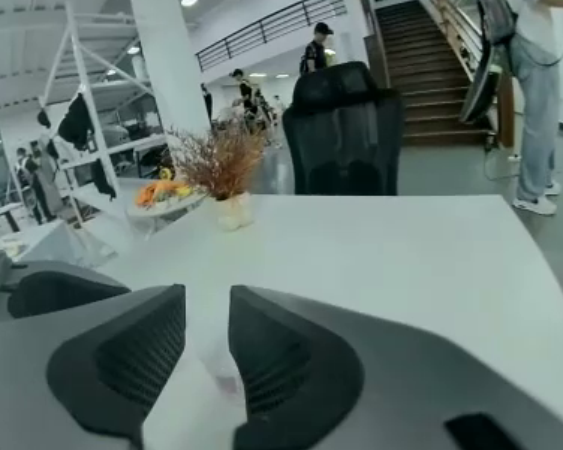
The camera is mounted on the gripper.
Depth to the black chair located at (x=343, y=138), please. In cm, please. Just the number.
90.9
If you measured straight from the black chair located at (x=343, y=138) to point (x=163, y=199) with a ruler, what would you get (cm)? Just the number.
86.9
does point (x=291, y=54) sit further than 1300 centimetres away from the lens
no
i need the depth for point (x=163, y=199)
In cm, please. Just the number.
99.7
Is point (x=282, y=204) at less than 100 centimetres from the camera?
yes
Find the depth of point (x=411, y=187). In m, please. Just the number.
1.819
